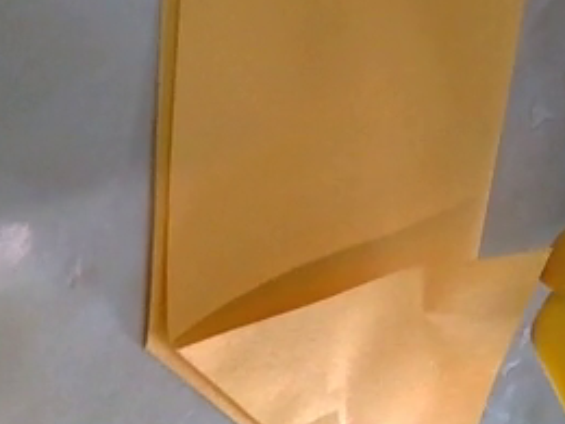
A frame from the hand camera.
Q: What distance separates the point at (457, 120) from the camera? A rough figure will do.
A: 17 cm
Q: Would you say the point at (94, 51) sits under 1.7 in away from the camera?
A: no
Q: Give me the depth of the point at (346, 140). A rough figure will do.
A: 14 cm
